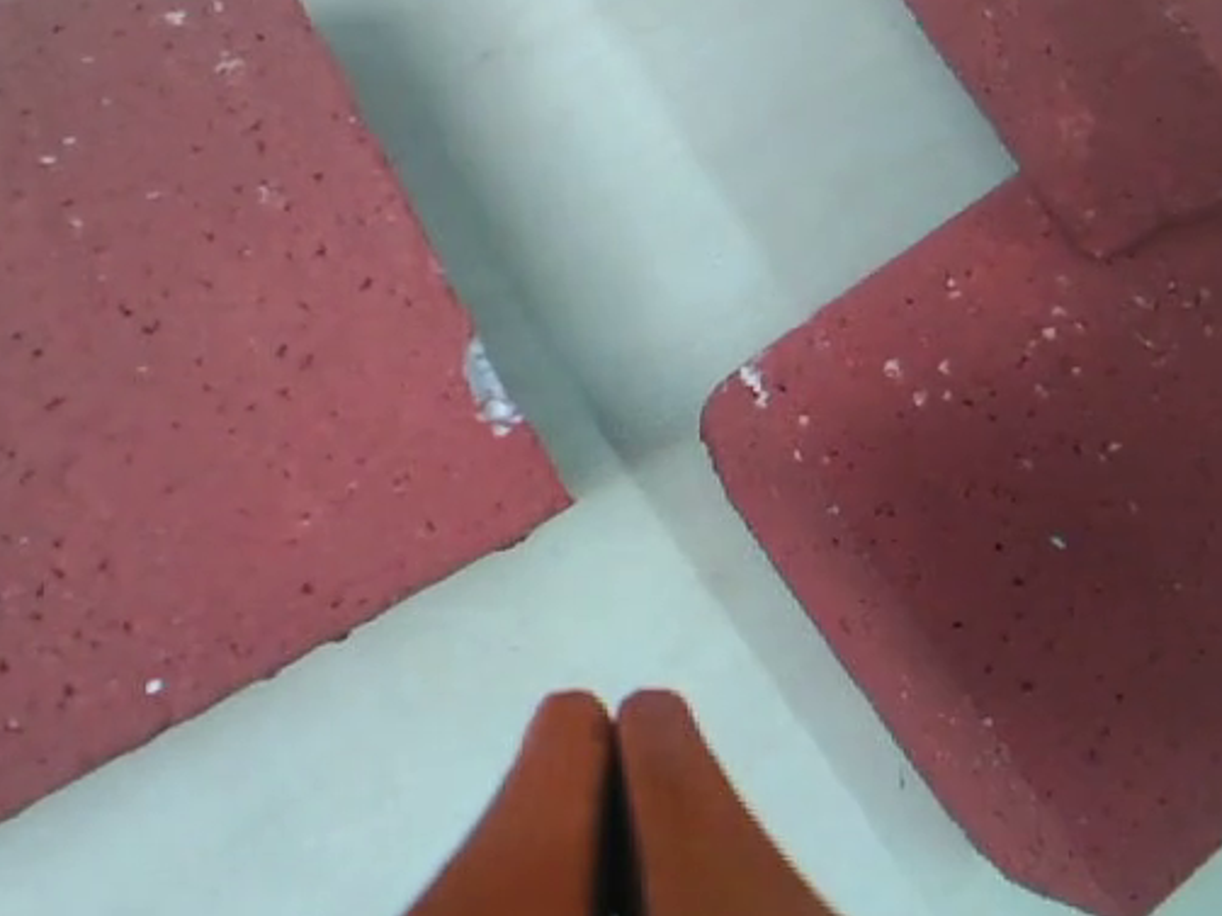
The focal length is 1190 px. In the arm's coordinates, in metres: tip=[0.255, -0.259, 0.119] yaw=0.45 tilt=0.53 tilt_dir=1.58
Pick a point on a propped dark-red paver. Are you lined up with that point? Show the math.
Propped dark-red paver: at (168, 414)
Where the gripper would land: (458, 695)
Error right in the picture: about -0.052 m
Error up in the picture: about 0.047 m
Picture right, in the arm's axes = (cos(yaw), sin(yaw)) = (cos(0.45), sin(0.45)) = (0.900, 0.435)
Picture up, in the arm's axes = (-sin(yaw), cos(yaw)) = (-0.435, 0.900)
Move = error right * picture right + error up * picture up = -0.052 * (0.900, 0.435) + 0.047 * (-0.435, 0.900) = (-0.067, 0.020) m
Goal = tip + move = (0.255, -0.259) + (-0.067, 0.020) = (0.188, -0.239) m
Length of the move = sqrt((-0.067)^2 + 0.020^2) = 0.070 m
Lined up (within 0.02 m)? 0.070 >= 0.02, so no
